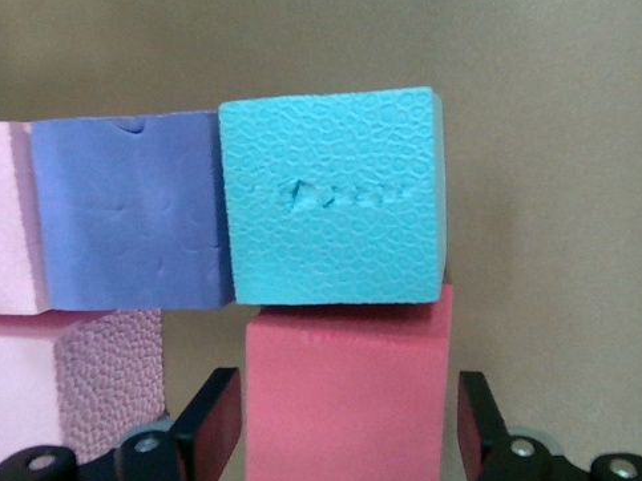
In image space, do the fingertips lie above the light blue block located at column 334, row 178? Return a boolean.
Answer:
False.
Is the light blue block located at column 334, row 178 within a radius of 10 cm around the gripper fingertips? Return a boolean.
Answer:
true
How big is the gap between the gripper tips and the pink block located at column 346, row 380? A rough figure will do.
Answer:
It's 3 cm.
